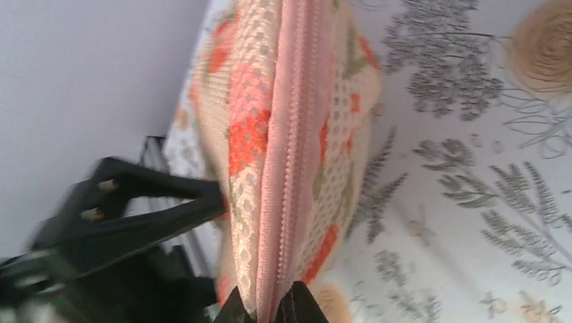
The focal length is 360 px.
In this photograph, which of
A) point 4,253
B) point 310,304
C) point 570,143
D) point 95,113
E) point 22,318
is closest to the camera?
point 310,304

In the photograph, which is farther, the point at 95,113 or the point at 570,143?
the point at 95,113

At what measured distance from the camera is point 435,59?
0.648 ft

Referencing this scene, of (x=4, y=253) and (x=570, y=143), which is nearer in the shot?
(x=570, y=143)

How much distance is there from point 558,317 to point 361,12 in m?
0.19

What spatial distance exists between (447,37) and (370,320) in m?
0.17

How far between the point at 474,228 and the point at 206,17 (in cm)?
37.5

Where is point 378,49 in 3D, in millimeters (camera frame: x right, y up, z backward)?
(56, 69, -228)

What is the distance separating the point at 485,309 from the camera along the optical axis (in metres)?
0.17

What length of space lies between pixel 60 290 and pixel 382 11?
9.14 inches

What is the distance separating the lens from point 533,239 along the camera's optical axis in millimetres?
156

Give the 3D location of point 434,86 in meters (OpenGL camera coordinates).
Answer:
(0.078, 0.040, -0.197)

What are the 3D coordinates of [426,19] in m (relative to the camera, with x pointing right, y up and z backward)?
(0.076, 0.077, -0.203)

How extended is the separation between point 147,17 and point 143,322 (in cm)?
37.7

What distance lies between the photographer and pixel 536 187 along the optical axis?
0.16 m

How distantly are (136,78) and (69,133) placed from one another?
0.12 metres

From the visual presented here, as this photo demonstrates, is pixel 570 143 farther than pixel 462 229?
No

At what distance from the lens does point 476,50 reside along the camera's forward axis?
0.18m

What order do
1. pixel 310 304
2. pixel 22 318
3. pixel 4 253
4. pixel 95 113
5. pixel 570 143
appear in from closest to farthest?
pixel 310 304 → pixel 570 143 → pixel 22 318 → pixel 95 113 → pixel 4 253

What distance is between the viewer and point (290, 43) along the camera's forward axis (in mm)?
85

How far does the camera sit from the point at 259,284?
0.249 ft

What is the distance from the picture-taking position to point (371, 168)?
225mm

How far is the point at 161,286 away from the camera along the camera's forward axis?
0.698ft
